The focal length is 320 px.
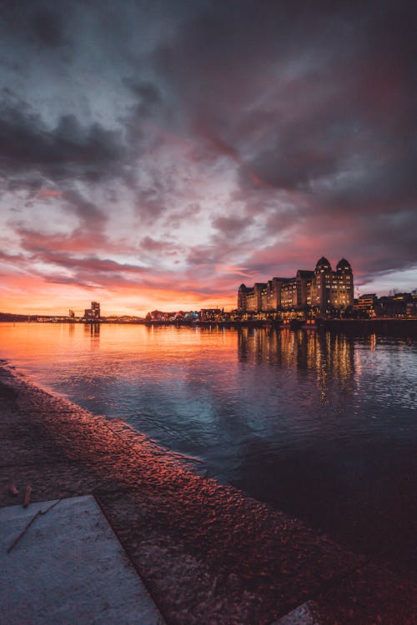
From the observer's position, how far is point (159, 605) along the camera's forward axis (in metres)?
2.89

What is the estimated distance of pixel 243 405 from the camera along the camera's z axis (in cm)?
1176

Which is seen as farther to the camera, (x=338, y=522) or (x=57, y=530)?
(x=338, y=522)

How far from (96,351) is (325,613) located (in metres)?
32.2

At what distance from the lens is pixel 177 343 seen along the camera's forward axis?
148 ft

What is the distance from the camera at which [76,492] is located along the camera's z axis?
4.93m

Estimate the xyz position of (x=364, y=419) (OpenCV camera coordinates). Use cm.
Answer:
(492, 337, 998)

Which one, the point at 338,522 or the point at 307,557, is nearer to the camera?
the point at 307,557

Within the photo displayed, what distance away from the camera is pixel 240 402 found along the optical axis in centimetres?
1213

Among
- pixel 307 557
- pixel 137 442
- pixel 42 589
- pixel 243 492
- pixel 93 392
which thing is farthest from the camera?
pixel 93 392

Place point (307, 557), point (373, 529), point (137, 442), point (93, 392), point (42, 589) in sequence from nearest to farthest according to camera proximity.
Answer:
point (42, 589), point (307, 557), point (373, 529), point (137, 442), point (93, 392)

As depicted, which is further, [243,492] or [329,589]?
[243,492]

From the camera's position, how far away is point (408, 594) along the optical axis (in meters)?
3.27

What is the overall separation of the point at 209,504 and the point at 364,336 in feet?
245

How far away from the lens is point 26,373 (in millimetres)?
17844

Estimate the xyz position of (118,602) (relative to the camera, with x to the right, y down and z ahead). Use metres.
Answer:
(-0.80, 2.55, 2.80)

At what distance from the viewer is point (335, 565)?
3645 mm

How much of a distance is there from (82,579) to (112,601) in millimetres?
397

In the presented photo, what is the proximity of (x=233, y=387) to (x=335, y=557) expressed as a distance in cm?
1101

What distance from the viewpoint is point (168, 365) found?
2212 centimetres

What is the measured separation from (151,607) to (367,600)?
2.13 meters

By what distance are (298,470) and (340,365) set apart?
1752cm

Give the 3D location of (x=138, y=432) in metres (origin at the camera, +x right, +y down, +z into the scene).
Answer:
(-1.91, 3.28, 8.70)
